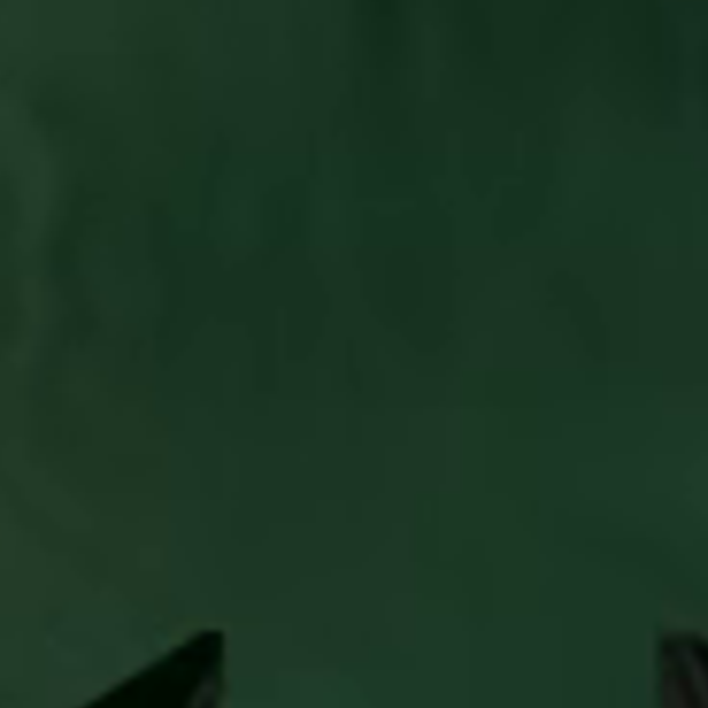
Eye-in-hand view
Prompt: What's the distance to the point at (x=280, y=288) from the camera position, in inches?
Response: 13.5

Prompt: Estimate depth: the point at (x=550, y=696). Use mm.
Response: 322

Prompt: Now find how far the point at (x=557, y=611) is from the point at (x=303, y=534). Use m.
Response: 0.063

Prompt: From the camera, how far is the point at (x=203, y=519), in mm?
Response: 376

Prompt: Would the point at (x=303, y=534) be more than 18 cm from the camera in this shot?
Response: yes

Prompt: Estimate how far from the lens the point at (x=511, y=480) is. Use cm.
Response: 31.4

